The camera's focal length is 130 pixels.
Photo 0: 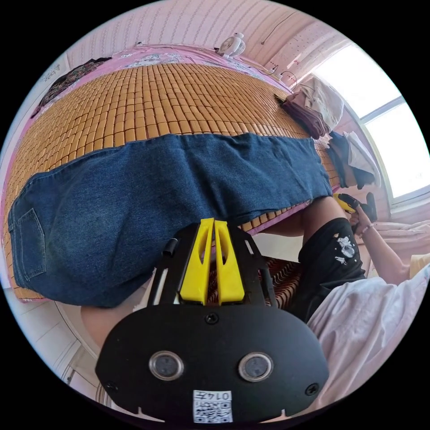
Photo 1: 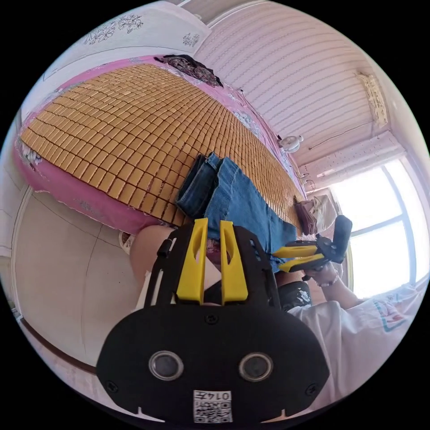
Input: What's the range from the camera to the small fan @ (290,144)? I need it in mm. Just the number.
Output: 1325
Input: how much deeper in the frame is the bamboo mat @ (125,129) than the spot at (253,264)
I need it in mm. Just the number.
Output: 174
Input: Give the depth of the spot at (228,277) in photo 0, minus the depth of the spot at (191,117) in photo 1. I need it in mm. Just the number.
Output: -377
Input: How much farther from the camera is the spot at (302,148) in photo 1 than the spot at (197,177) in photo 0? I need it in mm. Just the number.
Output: 1848
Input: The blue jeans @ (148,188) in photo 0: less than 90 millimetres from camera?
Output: no
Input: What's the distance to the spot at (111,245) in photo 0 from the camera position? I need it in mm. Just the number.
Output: 152
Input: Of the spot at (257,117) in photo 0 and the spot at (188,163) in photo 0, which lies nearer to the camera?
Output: spot at (188,163) in photo 0
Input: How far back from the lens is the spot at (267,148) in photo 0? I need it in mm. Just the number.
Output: 317
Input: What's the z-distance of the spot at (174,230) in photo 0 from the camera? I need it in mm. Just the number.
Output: 197
